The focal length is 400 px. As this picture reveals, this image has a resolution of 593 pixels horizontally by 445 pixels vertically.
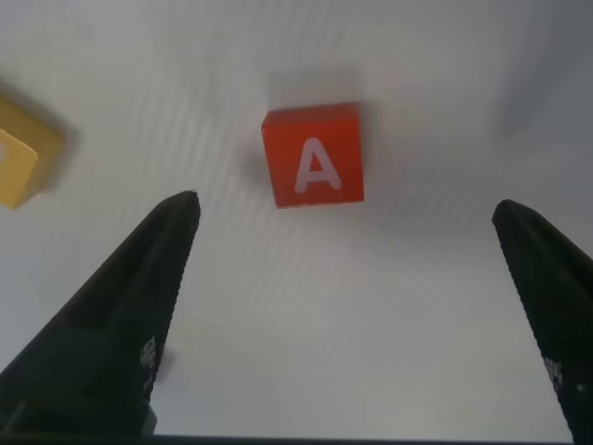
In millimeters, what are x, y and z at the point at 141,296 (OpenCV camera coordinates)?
(-33, 16, 87)

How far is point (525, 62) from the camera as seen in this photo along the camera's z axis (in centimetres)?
12.1

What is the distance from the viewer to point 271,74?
129 millimetres

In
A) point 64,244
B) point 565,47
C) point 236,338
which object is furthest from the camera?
point 236,338

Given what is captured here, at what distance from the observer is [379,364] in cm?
19.4

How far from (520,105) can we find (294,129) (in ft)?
0.245

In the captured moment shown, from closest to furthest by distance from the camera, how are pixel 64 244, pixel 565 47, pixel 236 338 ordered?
1. pixel 565 47
2. pixel 64 244
3. pixel 236 338

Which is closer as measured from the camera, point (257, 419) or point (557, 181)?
point (557, 181)

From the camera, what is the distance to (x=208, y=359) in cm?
20.1

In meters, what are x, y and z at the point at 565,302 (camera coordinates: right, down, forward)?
(0.060, 0.018, 0.085)

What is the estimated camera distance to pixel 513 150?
0.135 metres

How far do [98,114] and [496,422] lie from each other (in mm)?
241

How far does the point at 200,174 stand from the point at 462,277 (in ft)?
0.371

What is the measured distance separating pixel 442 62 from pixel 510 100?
0.087ft

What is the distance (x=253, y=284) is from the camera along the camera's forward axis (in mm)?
174

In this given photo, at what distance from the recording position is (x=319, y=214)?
154mm

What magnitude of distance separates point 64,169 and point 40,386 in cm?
10.6

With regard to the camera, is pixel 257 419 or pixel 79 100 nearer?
pixel 79 100

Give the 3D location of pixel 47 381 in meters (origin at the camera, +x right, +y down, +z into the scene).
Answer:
(-0.042, 0.027, 0.068)

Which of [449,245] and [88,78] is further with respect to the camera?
[449,245]

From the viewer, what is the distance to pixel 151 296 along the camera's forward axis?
0.093m

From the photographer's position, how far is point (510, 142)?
134 mm

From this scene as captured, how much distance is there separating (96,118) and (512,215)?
13.8cm
